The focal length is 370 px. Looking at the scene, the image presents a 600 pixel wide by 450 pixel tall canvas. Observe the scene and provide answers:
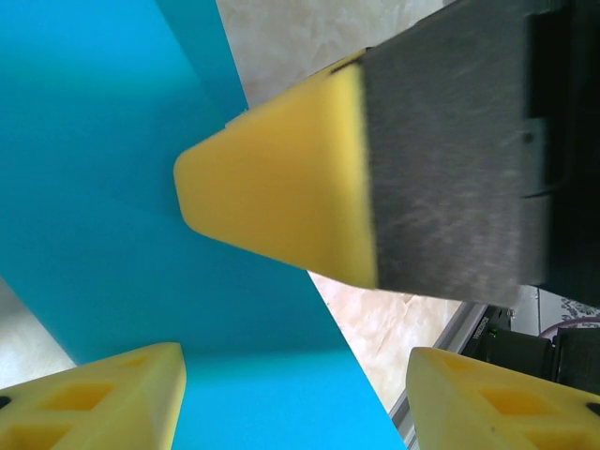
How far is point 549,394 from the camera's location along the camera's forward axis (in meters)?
0.07

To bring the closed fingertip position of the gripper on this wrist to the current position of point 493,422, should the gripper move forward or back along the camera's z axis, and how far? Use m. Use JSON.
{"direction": "back", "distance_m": 0.036}

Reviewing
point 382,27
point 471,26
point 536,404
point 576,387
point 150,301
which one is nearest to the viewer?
point 471,26

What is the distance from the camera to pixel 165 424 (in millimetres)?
82

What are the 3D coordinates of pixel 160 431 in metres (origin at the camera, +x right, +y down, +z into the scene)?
(-0.029, 0.044, 0.079)

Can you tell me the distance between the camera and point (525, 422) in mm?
58

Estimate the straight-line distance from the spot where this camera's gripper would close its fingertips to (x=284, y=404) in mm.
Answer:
23

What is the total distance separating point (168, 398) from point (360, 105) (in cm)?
7.5

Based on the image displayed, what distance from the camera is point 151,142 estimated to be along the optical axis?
8.6 cm

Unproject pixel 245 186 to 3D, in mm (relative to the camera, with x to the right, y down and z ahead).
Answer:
(-9, -8, 67)

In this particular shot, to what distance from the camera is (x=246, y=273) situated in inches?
3.83

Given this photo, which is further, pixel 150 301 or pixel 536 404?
pixel 150 301

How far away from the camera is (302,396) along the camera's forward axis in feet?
0.36

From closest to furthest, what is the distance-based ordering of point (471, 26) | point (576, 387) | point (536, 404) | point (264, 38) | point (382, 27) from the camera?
point (471, 26) → point (536, 404) → point (264, 38) → point (382, 27) → point (576, 387)

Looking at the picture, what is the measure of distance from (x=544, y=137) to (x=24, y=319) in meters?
0.14

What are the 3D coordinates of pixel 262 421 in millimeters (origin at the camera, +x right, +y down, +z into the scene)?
(-9, 57, 108)

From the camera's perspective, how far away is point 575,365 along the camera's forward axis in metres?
0.32

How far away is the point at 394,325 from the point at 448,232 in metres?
0.24

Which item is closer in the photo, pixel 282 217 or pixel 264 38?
pixel 282 217

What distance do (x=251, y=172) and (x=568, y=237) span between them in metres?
0.05

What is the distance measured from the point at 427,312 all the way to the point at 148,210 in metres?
0.28

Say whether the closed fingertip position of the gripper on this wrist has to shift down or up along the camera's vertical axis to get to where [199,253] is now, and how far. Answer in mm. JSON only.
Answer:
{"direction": "up", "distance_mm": 28}

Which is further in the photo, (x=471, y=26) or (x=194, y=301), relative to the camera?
(x=194, y=301)

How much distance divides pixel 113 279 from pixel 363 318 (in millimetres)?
186

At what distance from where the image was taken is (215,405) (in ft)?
0.34

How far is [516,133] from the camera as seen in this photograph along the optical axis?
2.01 inches

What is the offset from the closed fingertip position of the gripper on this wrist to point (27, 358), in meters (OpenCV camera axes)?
(-0.081, 0.005, 0.016)
